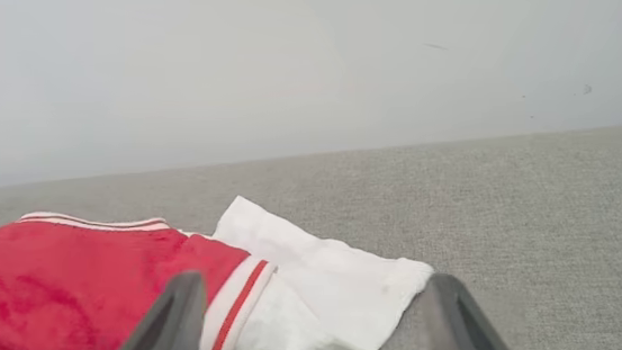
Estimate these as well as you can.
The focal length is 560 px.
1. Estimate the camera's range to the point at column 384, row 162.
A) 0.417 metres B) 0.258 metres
A)
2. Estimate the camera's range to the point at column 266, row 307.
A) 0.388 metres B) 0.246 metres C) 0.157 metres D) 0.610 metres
B)
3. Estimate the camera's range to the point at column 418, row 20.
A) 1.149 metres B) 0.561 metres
B)
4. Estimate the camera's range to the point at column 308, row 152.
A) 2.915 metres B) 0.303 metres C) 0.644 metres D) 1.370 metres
C)
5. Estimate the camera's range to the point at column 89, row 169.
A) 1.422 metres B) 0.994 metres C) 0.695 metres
C)
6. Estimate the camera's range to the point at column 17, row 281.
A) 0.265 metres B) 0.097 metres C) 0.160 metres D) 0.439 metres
A)
